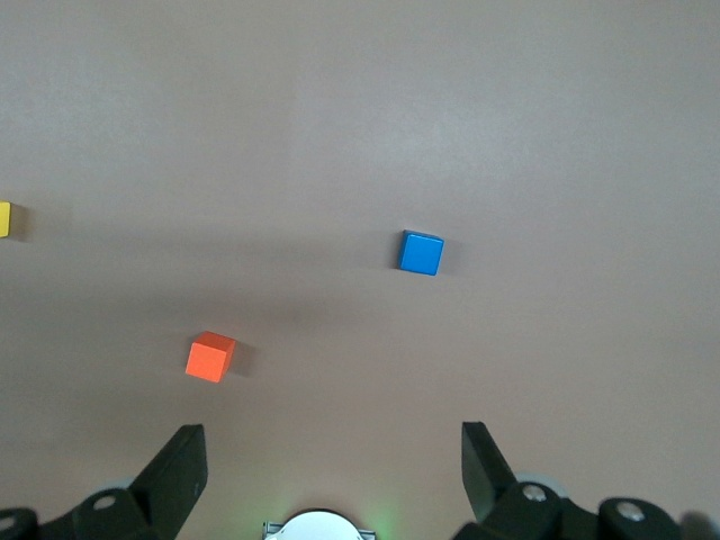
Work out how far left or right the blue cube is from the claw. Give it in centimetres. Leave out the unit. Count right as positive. 9.3
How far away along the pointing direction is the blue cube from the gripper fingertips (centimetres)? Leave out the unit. 42.7
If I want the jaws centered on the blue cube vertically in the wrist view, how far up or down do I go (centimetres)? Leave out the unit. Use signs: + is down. -3.6
